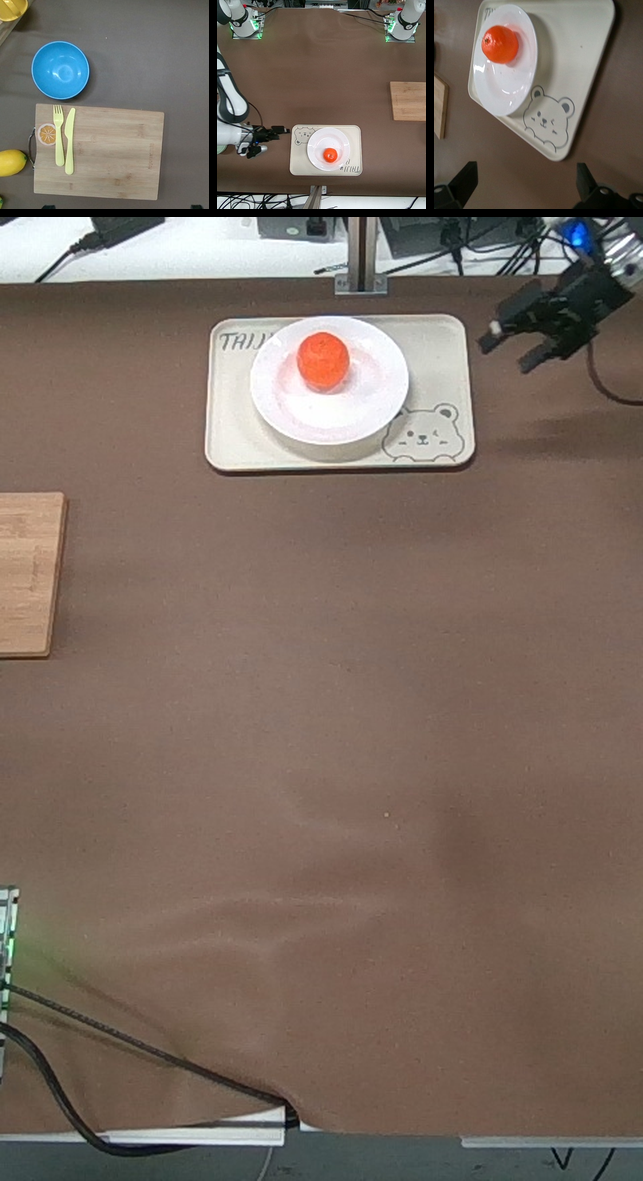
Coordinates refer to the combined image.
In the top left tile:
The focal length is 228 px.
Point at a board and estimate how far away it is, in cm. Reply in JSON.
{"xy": [106, 154], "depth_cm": 59.2}
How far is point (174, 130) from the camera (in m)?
0.604
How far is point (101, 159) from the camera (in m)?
0.592
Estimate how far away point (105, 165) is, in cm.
59.5
